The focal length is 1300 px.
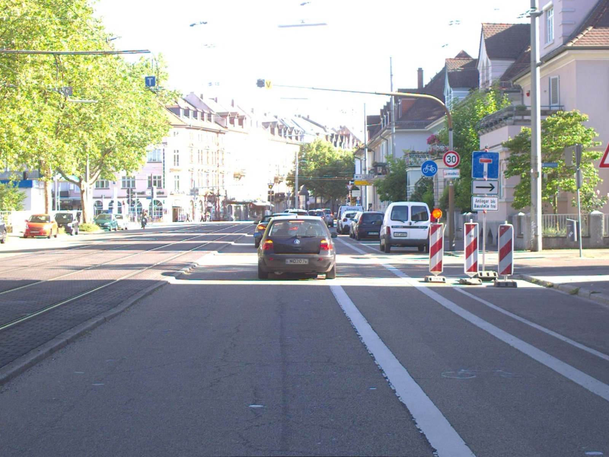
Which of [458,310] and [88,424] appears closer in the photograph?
[88,424]

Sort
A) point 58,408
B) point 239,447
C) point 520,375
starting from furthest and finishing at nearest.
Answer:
point 520,375
point 58,408
point 239,447

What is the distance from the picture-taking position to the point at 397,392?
435 inches

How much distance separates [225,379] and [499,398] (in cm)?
255

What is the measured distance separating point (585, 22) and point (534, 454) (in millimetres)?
42442

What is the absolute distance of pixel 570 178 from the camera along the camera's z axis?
48.0 m

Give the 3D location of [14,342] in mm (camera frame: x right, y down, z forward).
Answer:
(-3101, 1209, 13926)

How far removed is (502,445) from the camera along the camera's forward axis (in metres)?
8.48

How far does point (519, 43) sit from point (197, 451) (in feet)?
207

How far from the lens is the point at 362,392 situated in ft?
36.0

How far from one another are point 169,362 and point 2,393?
8.74 feet

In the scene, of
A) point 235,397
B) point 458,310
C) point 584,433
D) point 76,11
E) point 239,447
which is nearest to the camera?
point 239,447

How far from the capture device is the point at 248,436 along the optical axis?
347 inches

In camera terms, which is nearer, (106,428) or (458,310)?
(106,428)

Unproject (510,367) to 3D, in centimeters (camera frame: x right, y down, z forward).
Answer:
(204, 137, 1297)

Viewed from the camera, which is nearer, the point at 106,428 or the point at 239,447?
the point at 239,447

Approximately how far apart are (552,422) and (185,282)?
710 inches

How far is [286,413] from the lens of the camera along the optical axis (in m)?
9.84

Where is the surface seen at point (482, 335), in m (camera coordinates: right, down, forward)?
(2.23, 1.34, 16.40)

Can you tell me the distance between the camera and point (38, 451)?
828 cm

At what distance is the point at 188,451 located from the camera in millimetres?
8253

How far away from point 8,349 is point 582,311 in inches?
408

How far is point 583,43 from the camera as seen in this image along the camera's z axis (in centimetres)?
4586
